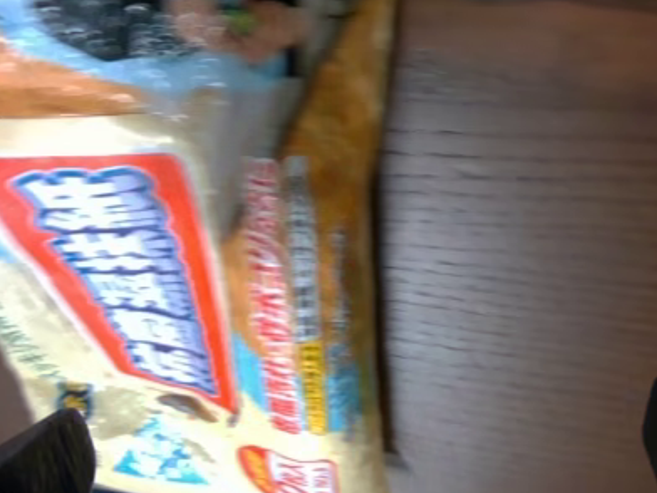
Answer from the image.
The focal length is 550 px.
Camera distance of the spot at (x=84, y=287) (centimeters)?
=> 13.3 cm
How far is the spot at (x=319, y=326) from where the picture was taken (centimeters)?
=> 12.4 cm
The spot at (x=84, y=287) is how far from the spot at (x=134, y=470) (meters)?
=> 0.086 m
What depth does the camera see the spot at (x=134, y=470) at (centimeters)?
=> 18.7 cm
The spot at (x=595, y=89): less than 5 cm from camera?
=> No
